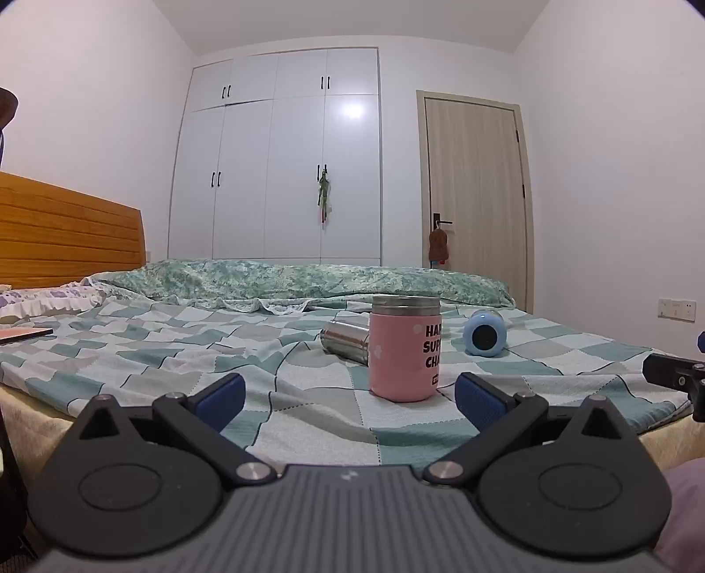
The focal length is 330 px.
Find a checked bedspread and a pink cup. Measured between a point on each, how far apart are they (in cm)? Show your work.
Checked bedspread: pixel (176, 353), depth ≈ 45.0 cm
Pink cup: pixel (404, 351), depth ≈ 33.2 cm
Gap across the image ≈ 32.6 cm
Depth gap = 45.0 - 33.2 = 11.8 cm
Straight-line distance = √(gap across the image² + depth gap²) = √(32.6² + 11.8²) = 34.7 cm
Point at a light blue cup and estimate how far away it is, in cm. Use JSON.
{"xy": [484, 333], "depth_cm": 53.5}
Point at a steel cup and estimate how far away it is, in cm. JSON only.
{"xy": [346, 340], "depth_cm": 52.7}
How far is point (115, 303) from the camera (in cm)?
91.3
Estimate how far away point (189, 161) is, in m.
2.327
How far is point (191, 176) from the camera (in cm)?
233.2
